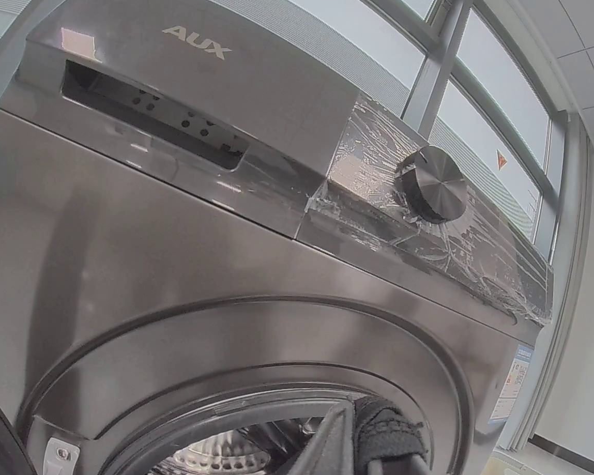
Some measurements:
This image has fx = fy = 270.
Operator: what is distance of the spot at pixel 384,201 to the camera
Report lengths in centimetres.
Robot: ~16.8 centimeters
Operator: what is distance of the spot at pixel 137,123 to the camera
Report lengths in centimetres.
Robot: ~13.4 centimeters
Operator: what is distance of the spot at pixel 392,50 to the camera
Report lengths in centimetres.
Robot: ~111.7 centimeters
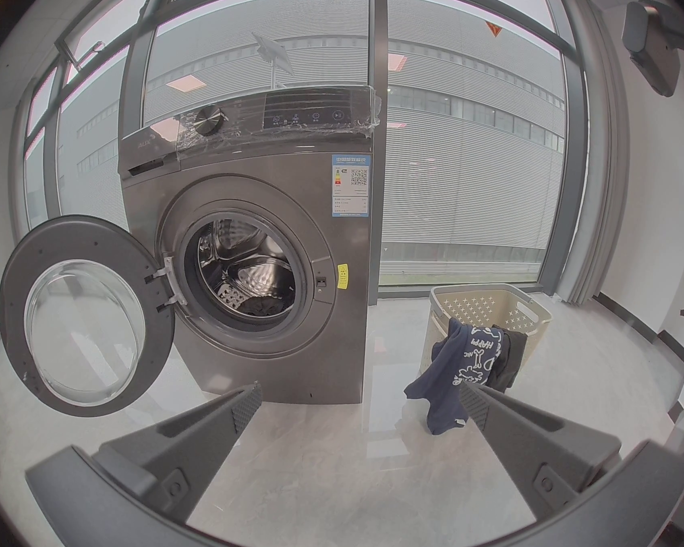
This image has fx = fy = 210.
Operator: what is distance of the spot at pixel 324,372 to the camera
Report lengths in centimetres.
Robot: ~54.3 centimeters
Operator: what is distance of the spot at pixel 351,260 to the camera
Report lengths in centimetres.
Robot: ~41.0 centimeters
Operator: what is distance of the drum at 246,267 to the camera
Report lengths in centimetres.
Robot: ~74.6 centimeters
